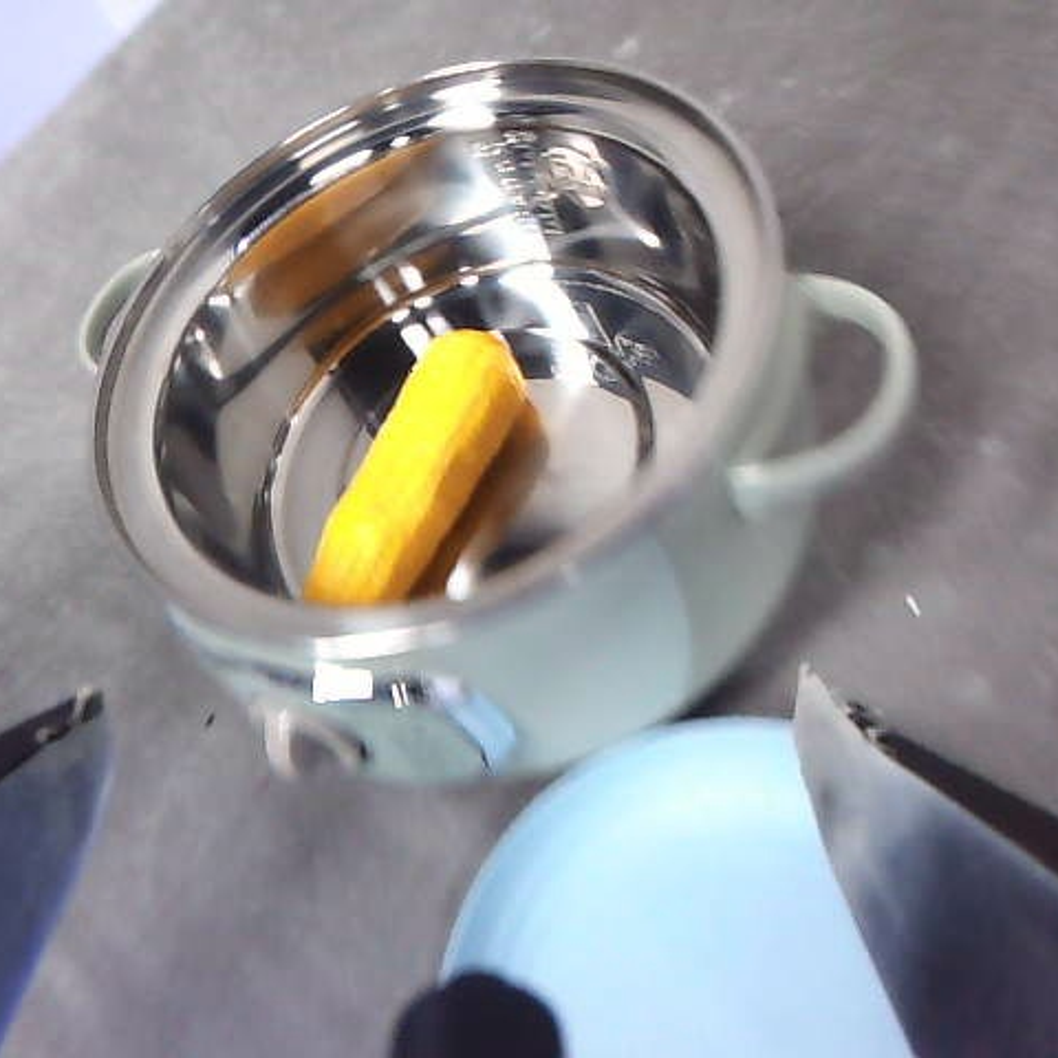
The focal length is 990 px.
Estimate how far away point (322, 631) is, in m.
0.277
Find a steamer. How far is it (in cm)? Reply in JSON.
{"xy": [622, 640], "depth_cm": 29.2}
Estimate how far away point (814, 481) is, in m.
0.272
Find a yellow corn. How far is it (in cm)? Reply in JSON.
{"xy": [413, 463], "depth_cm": 35.8}
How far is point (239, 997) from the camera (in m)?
0.371
